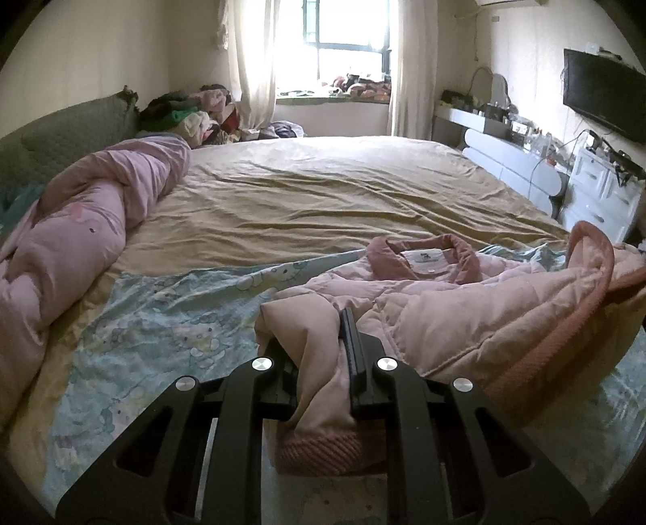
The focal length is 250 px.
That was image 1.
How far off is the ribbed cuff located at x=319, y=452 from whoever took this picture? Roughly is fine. 6 centimetres.
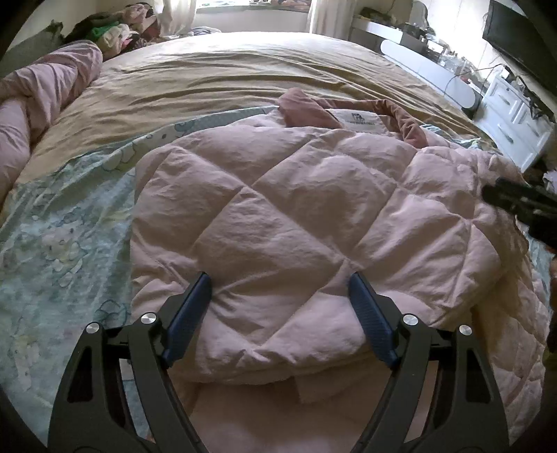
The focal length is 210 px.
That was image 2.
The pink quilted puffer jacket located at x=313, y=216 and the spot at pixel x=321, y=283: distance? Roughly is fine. 4 centimetres.
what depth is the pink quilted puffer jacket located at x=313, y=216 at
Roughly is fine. 12 centimetres.
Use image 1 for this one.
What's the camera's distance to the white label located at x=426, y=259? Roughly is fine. 47 centimetres.
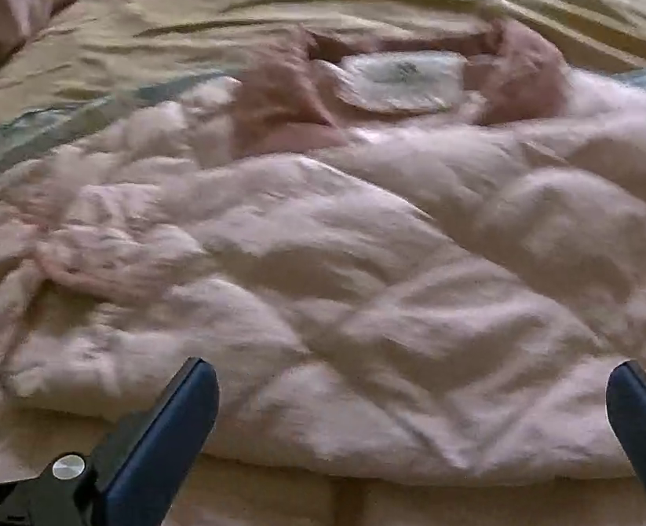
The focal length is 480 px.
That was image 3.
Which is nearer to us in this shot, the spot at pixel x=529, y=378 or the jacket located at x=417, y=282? The spot at pixel x=529, y=378.
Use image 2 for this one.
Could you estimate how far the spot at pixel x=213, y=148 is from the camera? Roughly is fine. 15 centimetres.
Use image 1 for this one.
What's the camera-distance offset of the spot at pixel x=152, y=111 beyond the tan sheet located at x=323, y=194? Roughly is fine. 48 centimetres.
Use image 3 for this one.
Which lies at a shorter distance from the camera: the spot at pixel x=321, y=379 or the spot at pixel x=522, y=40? The spot at pixel x=321, y=379.
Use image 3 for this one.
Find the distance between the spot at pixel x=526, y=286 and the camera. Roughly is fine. 19 centimetres.
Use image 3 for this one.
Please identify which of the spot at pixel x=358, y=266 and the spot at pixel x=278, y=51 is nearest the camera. The spot at pixel x=358, y=266.
